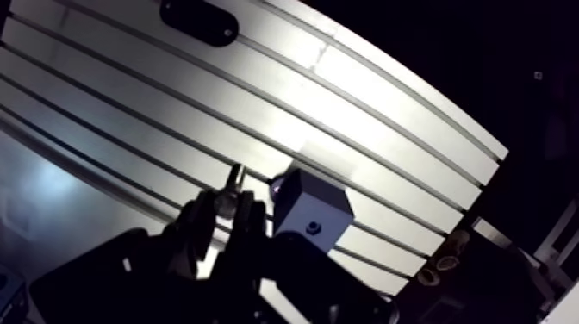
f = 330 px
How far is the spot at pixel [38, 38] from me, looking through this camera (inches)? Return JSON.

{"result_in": 13.8}

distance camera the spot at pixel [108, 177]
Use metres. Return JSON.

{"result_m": 0.440}

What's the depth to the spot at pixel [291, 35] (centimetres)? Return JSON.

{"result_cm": 37.0}

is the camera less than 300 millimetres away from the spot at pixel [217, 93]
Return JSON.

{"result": false}

